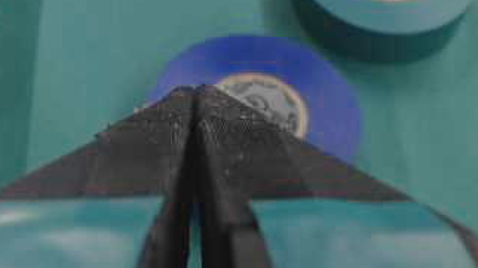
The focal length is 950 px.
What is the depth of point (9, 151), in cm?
32.3
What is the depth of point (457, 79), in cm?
35.5
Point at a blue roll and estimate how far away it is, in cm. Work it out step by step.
Position in the image: (315, 107)
Edge pixels: (176, 57), (359, 112)
Size in pixels = sqrt((359 - 176)^2 + (112 - 57)^2) = 191 px
True size: about 6.7 cm
Depth = focal length * true size / size in pixels = 950 * 6.7 / 191 = 33.3 cm
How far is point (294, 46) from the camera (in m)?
0.343
